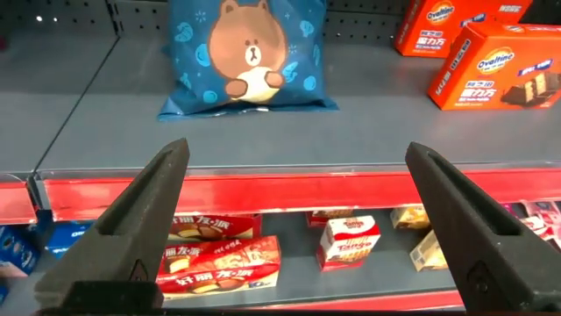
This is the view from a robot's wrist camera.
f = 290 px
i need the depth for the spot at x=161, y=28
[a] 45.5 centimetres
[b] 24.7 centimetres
a
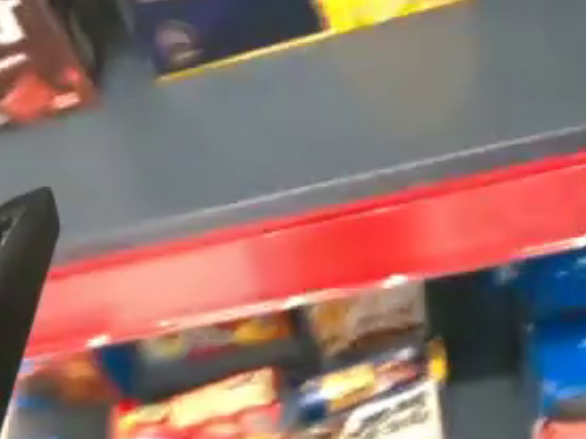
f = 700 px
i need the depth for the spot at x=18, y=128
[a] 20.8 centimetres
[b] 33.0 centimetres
b
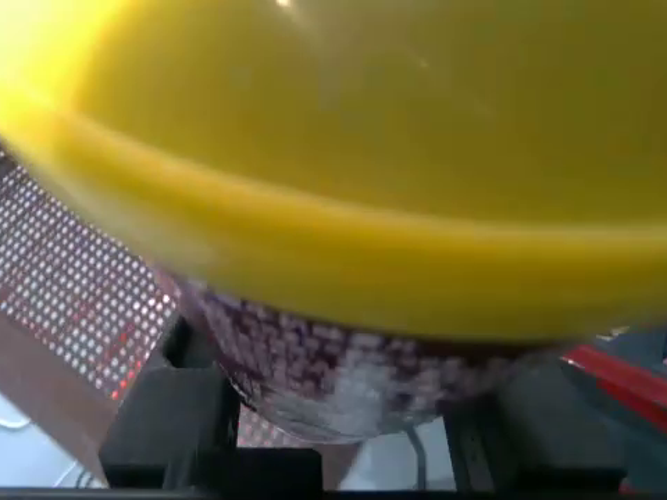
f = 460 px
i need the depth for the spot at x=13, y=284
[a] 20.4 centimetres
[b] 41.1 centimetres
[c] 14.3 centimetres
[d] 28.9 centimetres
b
